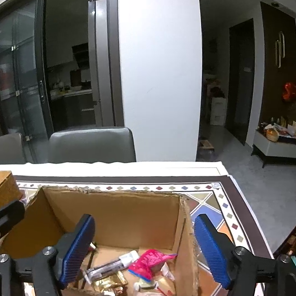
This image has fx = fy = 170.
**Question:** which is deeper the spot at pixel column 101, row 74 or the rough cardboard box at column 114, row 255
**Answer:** spot at pixel column 101, row 74

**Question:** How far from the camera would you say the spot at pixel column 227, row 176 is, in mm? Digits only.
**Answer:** 499

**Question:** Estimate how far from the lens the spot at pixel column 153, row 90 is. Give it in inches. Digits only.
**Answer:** 47.0

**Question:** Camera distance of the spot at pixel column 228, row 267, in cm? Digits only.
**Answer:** 6.2

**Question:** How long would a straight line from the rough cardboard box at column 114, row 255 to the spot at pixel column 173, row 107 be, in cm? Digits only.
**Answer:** 112.7

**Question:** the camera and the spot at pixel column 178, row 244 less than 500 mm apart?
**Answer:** Yes

